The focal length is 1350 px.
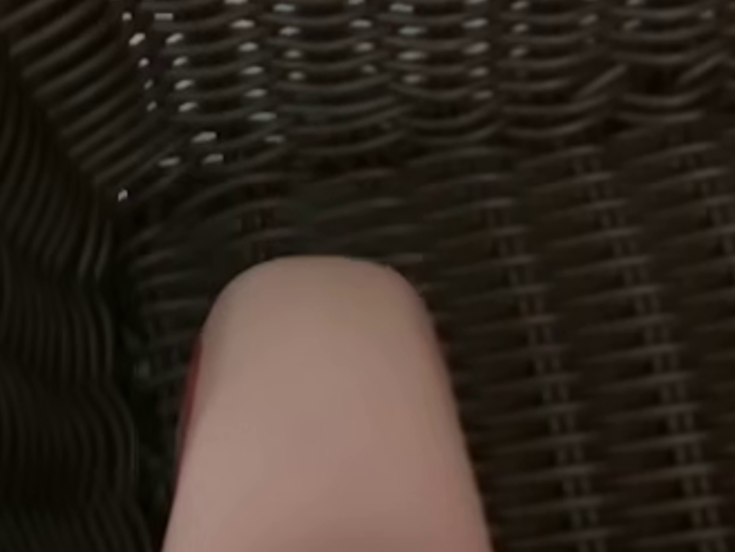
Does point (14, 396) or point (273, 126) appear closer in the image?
point (14, 396)

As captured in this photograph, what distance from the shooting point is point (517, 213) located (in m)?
0.263

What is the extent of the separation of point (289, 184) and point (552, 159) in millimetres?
51

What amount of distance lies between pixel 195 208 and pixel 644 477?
0.321 ft

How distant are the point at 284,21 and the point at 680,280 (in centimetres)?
9.1

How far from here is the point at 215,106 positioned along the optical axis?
248mm

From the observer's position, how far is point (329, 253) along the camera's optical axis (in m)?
0.258

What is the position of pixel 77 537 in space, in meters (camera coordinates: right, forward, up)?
(-0.047, 0.216, -0.042)

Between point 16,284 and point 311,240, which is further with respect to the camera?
point 311,240

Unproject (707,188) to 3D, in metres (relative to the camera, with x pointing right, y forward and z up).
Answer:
(0.065, 0.267, 0.017)

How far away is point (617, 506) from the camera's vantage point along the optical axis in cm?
25.1

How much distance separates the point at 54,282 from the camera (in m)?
0.232

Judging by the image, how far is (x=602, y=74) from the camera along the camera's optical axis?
26.0cm

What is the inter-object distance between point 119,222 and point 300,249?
0.115 feet

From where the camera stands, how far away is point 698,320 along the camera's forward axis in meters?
0.261

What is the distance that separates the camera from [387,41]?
0.241m

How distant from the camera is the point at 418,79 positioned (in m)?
0.252

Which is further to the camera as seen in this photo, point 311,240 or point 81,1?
point 311,240

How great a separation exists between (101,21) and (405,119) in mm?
66

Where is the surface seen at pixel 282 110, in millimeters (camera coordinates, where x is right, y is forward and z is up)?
(-16, 251, 31)

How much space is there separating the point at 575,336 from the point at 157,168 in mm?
85
